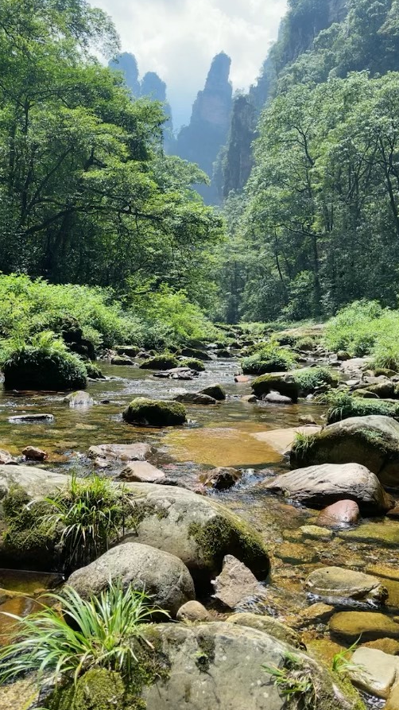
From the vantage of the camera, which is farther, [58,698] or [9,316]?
[9,316]

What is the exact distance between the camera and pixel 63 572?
3650mm

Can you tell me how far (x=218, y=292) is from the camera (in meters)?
54.6

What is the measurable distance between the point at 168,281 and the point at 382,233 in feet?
53.6

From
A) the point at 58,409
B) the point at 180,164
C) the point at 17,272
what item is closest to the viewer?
the point at 58,409

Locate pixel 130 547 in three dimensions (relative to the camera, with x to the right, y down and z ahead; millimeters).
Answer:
(-426, 1191, 3091)

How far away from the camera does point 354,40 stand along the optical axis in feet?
235

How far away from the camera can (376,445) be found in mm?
5947

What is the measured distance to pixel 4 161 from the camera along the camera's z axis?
28.9 m

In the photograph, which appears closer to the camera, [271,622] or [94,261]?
[271,622]

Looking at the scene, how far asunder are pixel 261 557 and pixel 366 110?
37433 millimetres

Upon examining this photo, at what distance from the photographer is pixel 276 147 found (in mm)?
48327

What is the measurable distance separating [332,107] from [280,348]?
1040 inches

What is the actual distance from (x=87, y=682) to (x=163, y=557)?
1132 millimetres

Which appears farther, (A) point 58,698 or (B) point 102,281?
(B) point 102,281

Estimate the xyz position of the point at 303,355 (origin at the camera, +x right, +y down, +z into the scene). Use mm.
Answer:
(5263, 38, 25366)

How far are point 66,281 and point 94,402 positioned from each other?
848 inches

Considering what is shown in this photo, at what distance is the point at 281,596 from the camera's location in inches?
135

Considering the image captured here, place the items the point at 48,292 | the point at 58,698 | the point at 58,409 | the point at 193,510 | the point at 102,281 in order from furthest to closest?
the point at 102,281
the point at 48,292
the point at 58,409
the point at 193,510
the point at 58,698

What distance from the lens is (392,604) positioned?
3.33m

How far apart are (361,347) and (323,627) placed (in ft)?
71.0

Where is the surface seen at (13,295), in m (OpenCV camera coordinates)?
(-6.22, -1.99, 16.75)

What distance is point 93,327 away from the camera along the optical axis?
71.9 feet
